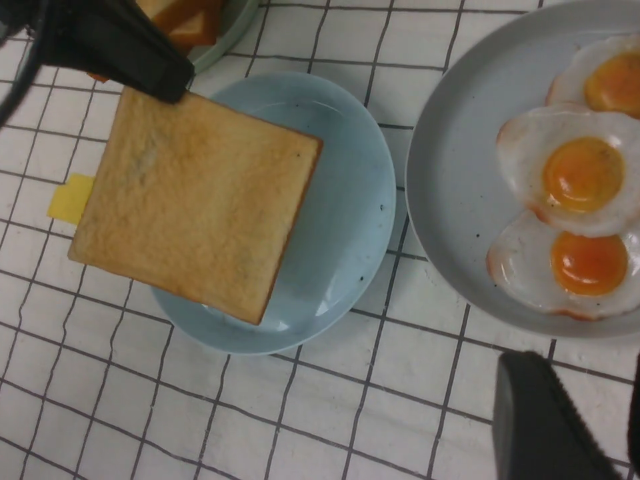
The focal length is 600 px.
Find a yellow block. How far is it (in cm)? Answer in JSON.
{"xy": [70, 196], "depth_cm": 44.2}
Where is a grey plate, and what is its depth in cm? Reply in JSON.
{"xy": [460, 201], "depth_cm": 36.2}
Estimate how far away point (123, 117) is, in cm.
36.5
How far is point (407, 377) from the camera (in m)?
0.353
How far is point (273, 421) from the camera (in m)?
0.381
